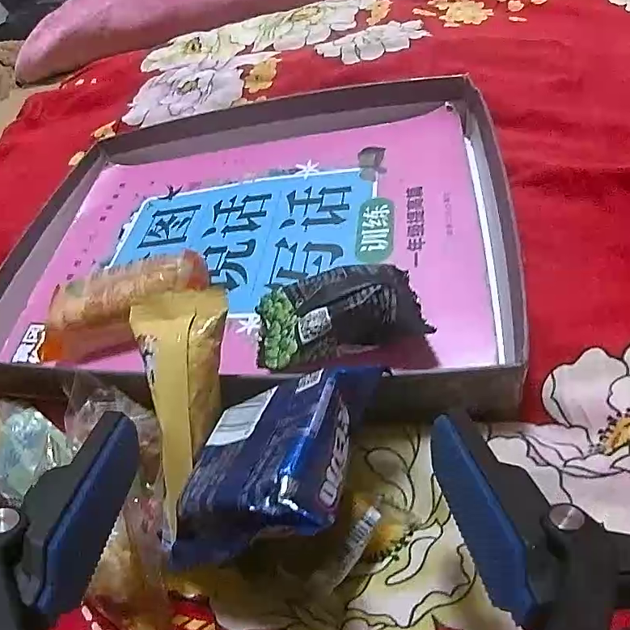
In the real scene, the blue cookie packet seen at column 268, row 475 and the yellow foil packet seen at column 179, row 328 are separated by 2.6 inches, point to point.
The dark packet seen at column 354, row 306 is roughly 1.4 inches across.
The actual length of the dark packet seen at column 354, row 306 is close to 2.7 inches.
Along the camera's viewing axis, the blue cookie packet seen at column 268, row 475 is 4.8 inches out.
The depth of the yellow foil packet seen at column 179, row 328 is 6.7 inches.
